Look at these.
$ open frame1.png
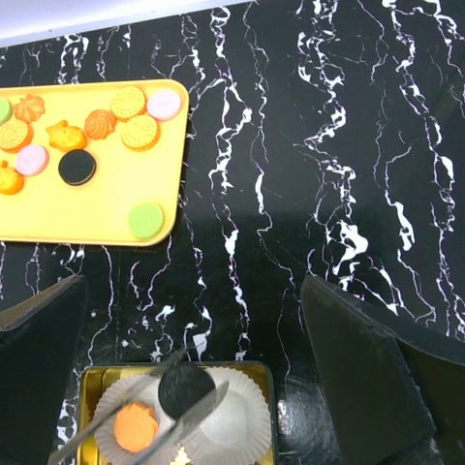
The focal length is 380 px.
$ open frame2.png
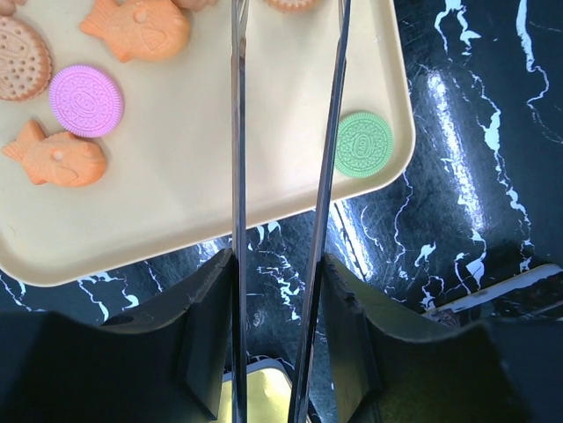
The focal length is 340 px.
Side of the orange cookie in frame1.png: left.
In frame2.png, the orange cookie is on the left.
